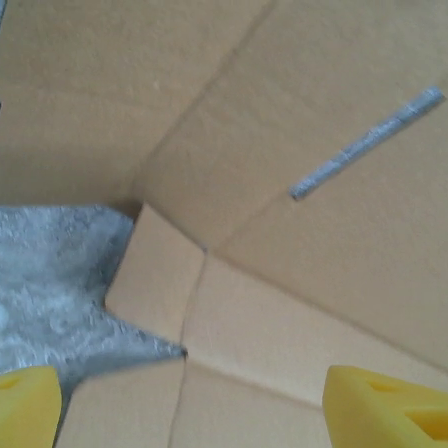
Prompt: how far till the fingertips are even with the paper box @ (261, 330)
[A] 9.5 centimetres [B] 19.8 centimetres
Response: A

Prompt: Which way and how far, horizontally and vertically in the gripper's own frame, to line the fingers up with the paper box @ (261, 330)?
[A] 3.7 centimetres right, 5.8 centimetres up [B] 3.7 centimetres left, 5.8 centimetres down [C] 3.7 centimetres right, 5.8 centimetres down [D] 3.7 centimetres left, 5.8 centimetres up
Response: C

